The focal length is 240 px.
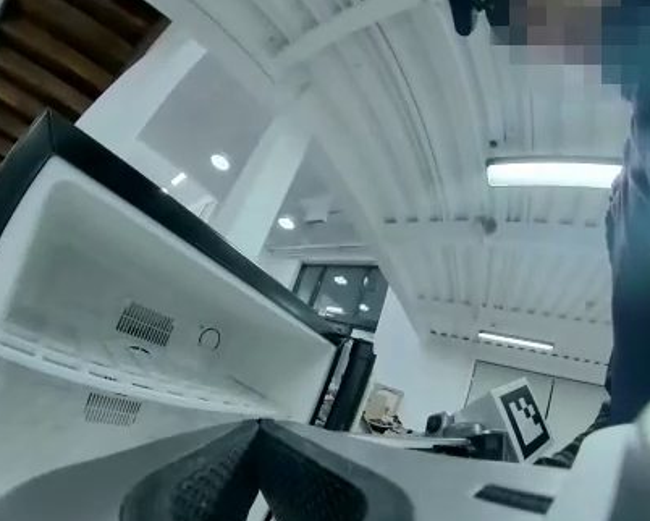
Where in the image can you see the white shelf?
[96,369]

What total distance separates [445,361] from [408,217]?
382.8 centimetres

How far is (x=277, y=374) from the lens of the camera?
0.359 meters

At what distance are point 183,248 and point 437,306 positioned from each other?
4.481 metres

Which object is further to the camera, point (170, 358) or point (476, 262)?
point (476, 262)

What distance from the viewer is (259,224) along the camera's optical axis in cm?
127.7

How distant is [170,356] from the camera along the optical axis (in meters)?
0.326

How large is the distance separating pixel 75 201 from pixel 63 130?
43 mm

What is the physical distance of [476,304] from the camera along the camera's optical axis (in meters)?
3.667

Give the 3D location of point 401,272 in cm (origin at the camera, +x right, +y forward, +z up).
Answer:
(105.5, 346.3, -15.0)

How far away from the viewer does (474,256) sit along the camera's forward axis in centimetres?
275.4

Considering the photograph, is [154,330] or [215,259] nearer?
[215,259]

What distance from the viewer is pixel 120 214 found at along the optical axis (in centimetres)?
11.7

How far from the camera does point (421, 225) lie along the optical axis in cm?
269.4

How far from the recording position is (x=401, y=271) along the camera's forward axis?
3.450 m

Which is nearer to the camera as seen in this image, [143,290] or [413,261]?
[143,290]

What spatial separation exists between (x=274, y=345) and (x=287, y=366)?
0.143ft

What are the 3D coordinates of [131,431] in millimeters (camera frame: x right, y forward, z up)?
(-300, 252, -275)
